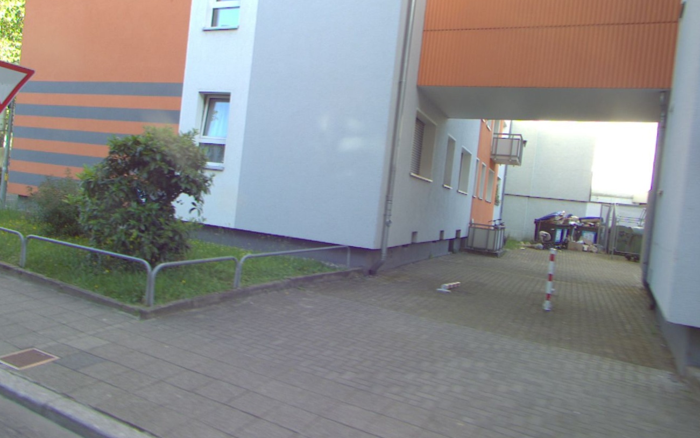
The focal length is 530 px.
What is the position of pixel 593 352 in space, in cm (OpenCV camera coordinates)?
(264, 140, 618)

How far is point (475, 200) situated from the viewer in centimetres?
2089

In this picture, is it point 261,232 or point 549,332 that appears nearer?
point 549,332

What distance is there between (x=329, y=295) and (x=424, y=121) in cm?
641

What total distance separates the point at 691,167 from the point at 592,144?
26.3 meters

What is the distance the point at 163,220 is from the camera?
6589mm

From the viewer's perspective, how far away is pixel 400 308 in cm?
729

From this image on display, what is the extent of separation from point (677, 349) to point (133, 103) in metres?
10.7

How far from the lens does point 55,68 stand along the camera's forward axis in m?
12.3

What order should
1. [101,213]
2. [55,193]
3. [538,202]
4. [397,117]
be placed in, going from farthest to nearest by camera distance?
[538,202], [397,117], [55,193], [101,213]

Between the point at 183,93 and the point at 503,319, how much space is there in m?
7.65

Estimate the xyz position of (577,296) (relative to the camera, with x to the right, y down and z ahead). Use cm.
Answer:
(437, 143, 1089)

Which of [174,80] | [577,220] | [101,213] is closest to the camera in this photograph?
[101,213]

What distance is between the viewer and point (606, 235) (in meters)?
27.5

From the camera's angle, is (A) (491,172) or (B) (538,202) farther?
(B) (538,202)

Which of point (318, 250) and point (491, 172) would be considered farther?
point (491, 172)

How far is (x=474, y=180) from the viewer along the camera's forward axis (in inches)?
798

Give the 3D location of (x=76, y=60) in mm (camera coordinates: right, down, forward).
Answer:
(-6592, -3676, 12092)

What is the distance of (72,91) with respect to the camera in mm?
12124

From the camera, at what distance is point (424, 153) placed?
13260 millimetres

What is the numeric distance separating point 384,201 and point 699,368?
17.3ft

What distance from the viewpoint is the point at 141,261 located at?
18.1 ft

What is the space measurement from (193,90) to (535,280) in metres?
8.59
